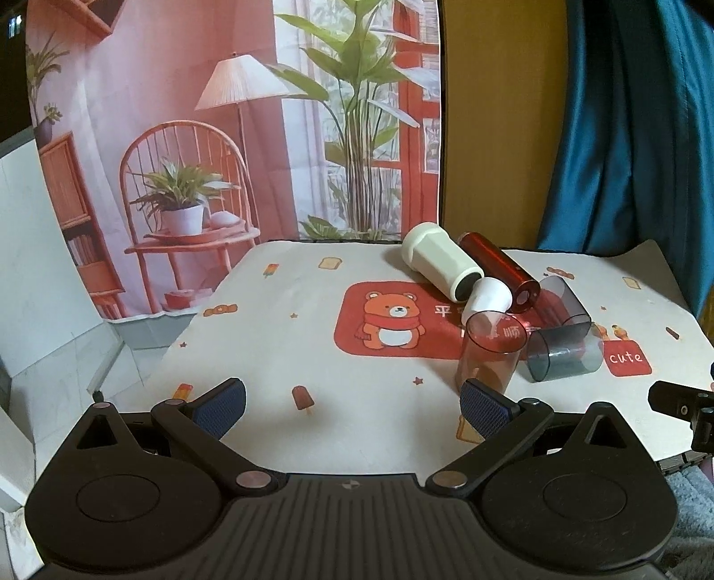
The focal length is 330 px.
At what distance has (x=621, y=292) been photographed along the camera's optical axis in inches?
19.87

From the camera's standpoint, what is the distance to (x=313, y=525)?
48mm

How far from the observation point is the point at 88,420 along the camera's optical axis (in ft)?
0.228

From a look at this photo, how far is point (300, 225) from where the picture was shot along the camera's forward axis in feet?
2.898

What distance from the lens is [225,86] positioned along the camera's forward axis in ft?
2.081

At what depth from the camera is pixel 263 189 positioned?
0.816 meters

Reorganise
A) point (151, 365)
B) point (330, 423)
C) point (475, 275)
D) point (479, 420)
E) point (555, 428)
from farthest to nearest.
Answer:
point (151, 365) > point (475, 275) > point (330, 423) > point (479, 420) > point (555, 428)

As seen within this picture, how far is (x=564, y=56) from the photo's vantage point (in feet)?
1.370

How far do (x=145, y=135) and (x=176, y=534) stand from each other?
0.954 m

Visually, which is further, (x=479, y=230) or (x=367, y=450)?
(x=479, y=230)

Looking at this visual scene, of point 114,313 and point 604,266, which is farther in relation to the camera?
point 114,313

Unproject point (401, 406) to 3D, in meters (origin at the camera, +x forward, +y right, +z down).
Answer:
(0.366, 0.056, 0.118)

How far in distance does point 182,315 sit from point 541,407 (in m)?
1.146

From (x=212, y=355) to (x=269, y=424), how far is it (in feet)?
0.511

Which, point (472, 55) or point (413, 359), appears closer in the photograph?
point (413, 359)

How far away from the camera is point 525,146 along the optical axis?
0.598 meters

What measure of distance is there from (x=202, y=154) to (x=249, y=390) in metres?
0.653

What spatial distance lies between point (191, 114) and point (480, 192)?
0.747m

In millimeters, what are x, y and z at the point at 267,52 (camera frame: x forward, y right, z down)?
(593, -199, -582)

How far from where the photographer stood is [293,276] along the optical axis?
1.998 ft

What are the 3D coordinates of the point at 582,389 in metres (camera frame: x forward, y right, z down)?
(0.350, 0.300, 0.113)

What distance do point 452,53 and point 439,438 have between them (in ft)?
2.587

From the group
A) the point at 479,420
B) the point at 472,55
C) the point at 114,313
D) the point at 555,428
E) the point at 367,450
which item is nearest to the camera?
the point at 555,428
